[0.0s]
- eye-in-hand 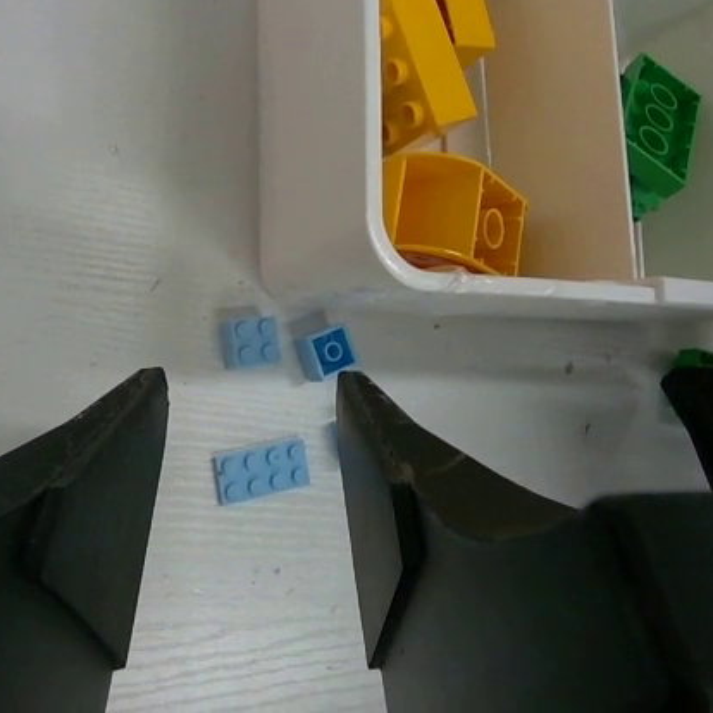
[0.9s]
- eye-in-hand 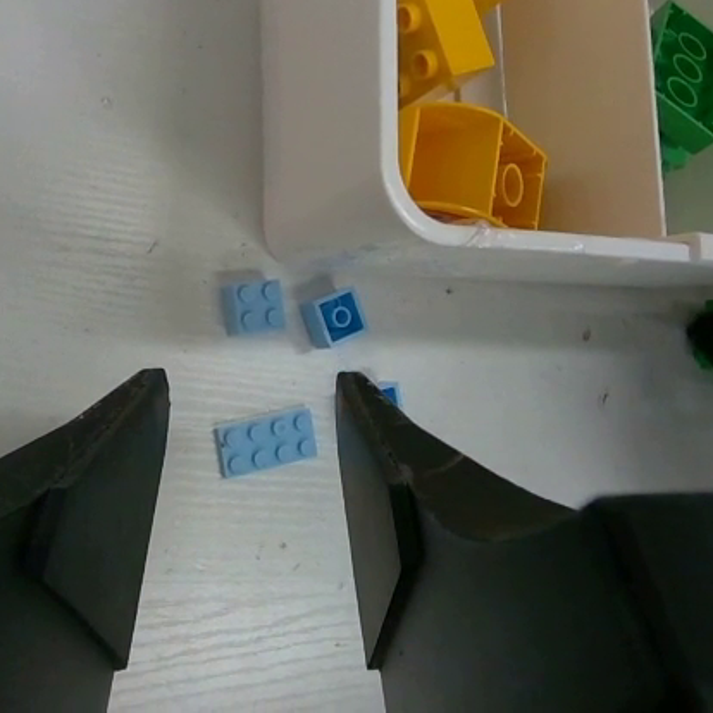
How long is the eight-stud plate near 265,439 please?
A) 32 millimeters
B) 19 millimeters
A
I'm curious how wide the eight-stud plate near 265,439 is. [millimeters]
16 millimeters
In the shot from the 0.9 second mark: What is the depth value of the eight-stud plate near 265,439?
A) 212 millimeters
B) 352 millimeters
A
